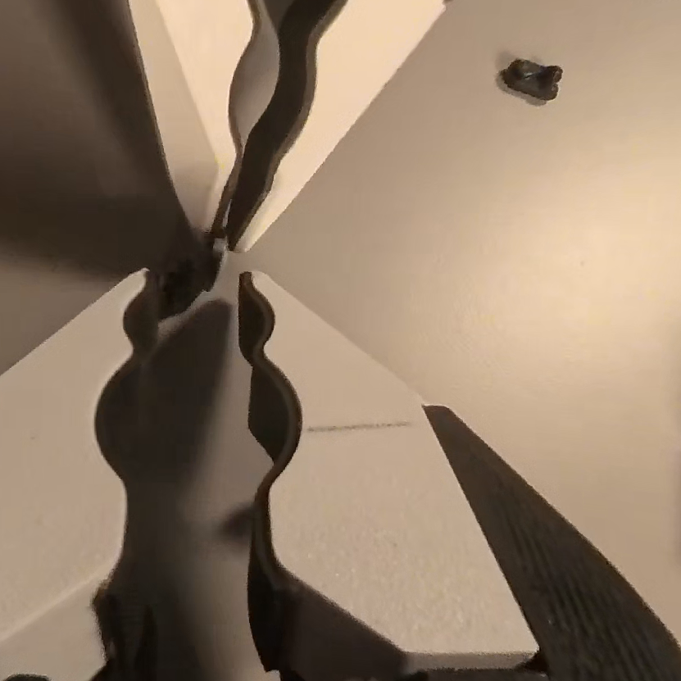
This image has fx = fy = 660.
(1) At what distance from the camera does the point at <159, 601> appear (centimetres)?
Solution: That's 13.7 cm.
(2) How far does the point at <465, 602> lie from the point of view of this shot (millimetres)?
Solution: Somewhere near 73 mm.
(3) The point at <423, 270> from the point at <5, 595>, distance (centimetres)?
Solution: It comes to 13.1 cm.
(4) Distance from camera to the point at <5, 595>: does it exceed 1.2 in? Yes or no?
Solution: Yes.
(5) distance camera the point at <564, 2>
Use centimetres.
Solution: Its depth is about 20.9 cm.
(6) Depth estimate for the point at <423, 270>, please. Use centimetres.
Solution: The point at <423, 270> sits about 17.5 cm away.
